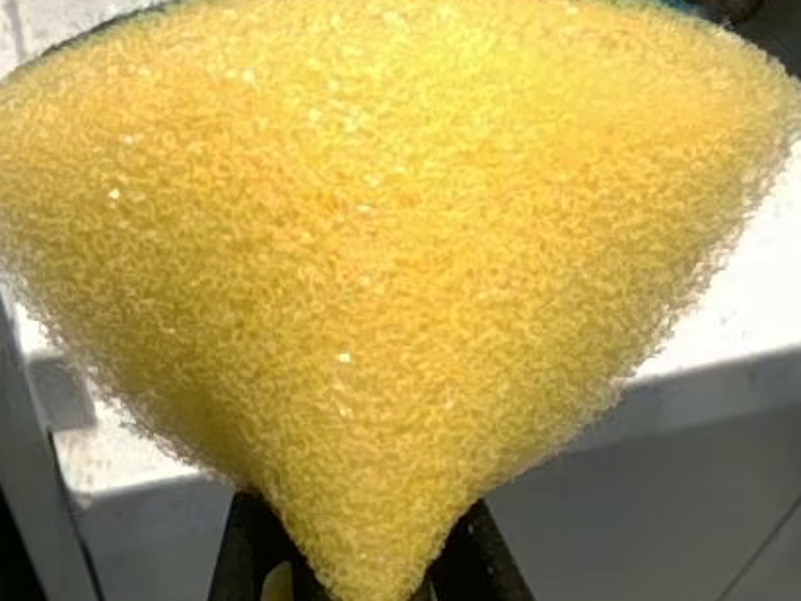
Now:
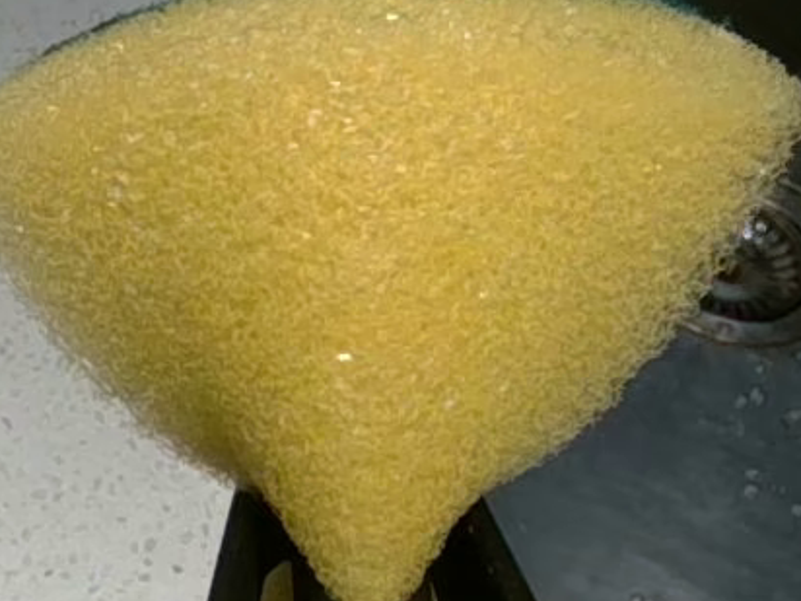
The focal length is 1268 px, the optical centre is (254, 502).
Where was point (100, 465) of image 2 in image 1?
out of view
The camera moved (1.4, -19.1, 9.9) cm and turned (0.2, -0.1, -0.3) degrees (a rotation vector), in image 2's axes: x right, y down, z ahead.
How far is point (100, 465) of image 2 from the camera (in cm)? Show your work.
In image 1: out of view, so can't triangulate
Depth by eye ≈ 37.7 cm
